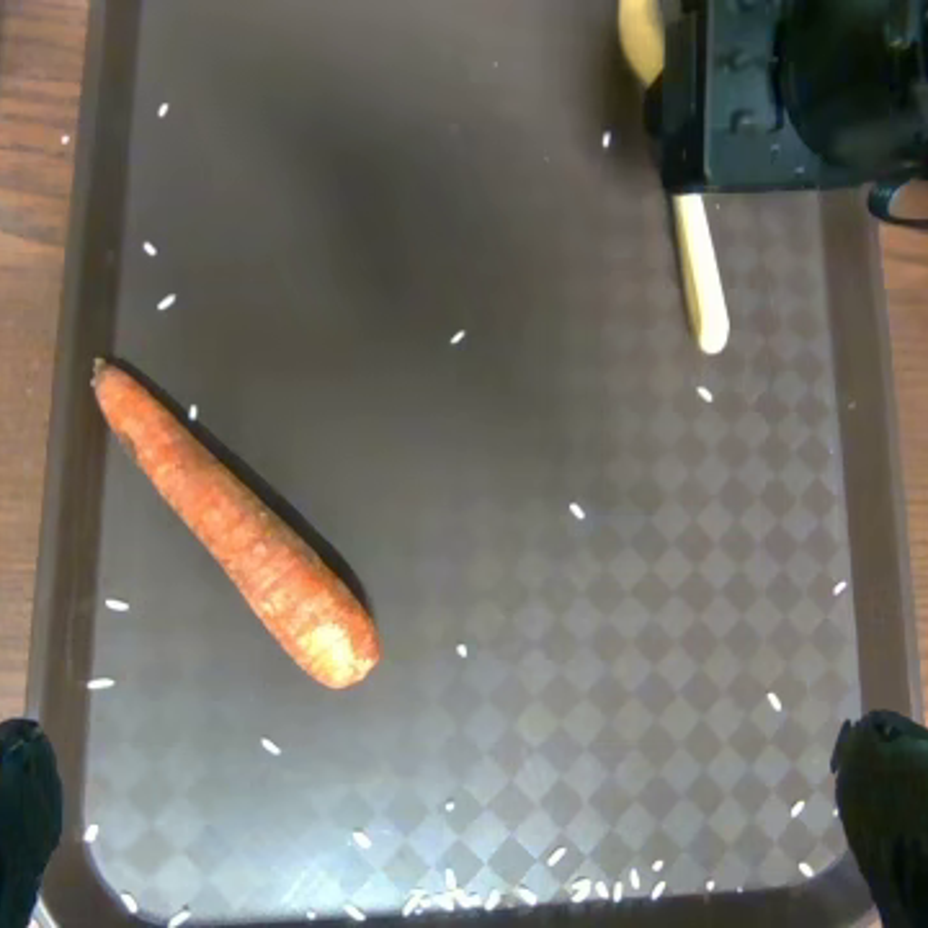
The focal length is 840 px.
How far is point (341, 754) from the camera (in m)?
0.27
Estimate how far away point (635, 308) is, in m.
0.32
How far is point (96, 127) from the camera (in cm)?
29.1
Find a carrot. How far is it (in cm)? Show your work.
Position in the image: (308, 607)
Endpoints: (101, 361), (364, 676)
Size in the image = √((364 − 101)² + (676 − 361)²) = 410 px
True size ≈ 13.3 cm
Depth = focal length × true size ÷ size in the image = 840 × 13.3 ÷ 410 = 27.2 cm
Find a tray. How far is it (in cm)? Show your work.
Position in the image: (364, 158)
Endpoints: (50, 460), (893, 463)
Size in the image = √((893 − 50)² + (463 − 460)²) = 843 px
True size ≈ 31.1 cm
Depth = focal length × true size ÷ size in the image = 840 × 31.1 ÷ 843 = 31.0 cm
